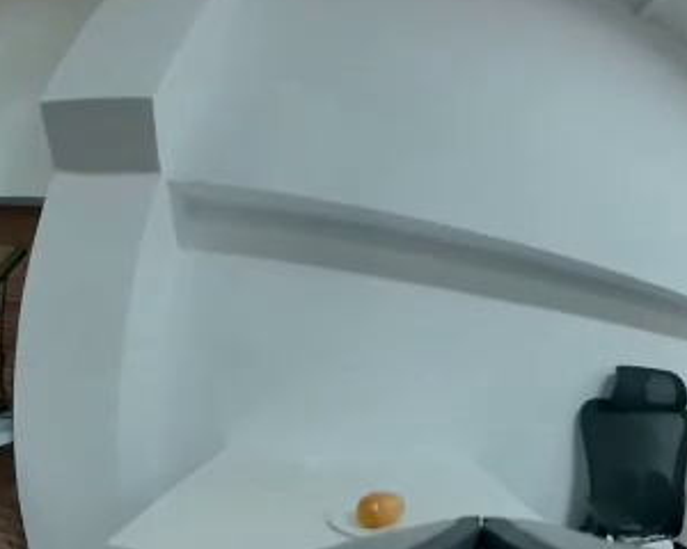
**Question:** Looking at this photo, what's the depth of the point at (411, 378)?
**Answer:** Approximately 1.011 m

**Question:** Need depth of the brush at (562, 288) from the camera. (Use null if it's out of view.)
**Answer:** null

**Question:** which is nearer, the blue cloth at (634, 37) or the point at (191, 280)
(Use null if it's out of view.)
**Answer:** null

